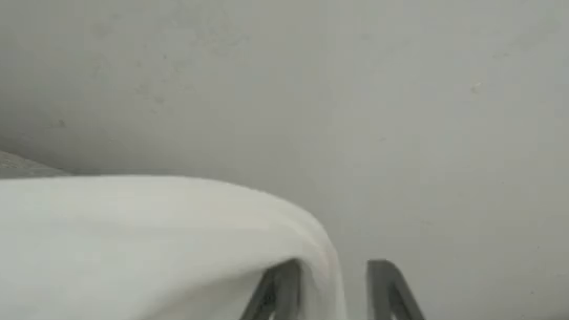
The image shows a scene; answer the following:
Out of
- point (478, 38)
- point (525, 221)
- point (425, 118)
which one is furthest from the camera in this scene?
point (525, 221)

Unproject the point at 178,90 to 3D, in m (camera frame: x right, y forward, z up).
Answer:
(-0.065, 0.334, 0.042)

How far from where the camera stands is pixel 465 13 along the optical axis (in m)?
0.268

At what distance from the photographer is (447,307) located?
60.3 centimetres

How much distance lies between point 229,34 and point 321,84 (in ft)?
0.205

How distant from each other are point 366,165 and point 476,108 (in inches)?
3.62

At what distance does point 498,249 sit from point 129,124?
34.6 cm

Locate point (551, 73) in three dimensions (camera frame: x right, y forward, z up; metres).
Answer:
(0.157, 0.297, 0.051)

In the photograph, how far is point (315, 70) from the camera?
311 millimetres

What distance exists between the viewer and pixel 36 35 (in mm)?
306

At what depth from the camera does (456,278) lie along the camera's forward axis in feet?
1.763

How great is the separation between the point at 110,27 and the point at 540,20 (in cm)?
23.0

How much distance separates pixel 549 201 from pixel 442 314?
0.268 metres

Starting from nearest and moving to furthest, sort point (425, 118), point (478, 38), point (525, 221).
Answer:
point (478, 38), point (425, 118), point (525, 221)

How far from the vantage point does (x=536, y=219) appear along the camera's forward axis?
0.430 meters

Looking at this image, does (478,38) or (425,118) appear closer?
(478,38)

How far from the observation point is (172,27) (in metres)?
0.293

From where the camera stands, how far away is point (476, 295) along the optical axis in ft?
1.863

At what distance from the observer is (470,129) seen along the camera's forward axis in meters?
0.343

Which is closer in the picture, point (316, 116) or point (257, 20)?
point (257, 20)

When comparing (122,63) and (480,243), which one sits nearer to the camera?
(122,63)

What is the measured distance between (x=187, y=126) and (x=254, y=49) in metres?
0.087

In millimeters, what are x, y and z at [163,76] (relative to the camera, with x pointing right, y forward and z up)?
(-72, 324, 50)
